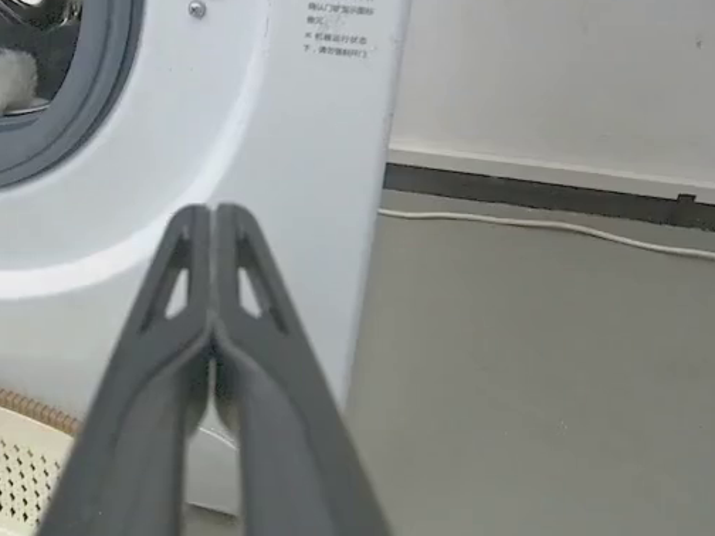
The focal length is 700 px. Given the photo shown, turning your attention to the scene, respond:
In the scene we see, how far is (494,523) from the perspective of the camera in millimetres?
666

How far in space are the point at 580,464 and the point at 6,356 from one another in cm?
52.8

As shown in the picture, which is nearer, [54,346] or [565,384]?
[54,346]

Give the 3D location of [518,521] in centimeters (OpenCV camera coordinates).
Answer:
(13.3, 21.7, 67.2)

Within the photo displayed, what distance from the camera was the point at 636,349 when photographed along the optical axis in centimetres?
83.8

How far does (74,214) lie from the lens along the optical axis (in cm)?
42.3

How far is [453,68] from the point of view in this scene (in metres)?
0.898

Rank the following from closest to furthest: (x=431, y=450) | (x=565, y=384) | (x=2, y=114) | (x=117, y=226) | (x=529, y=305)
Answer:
(x=117, y=226) < (x=2, y=114) < (x=431, y=450) < (x=565, y=384) < (x=529, y=305)

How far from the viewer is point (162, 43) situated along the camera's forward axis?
1.120 feet

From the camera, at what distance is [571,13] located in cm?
83.8

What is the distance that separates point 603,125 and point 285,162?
66.7 cm

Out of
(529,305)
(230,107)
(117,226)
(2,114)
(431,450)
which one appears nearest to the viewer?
(230,107)

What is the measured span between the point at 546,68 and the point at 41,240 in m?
0.663

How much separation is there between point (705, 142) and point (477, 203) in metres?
0.271

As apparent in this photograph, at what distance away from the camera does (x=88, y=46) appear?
0.340m

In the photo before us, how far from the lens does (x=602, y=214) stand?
994mm

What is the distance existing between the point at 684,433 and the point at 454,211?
365 mm

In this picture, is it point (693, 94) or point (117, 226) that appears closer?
point (117, 226)

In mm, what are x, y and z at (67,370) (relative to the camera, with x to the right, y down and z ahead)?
(-215, 79, 497)

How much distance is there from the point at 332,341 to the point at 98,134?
7.49 inches

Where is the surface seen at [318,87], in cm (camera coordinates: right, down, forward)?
(-1.8, -8.7, 33.0)

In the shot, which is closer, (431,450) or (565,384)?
(431,450)

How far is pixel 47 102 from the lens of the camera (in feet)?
1.606
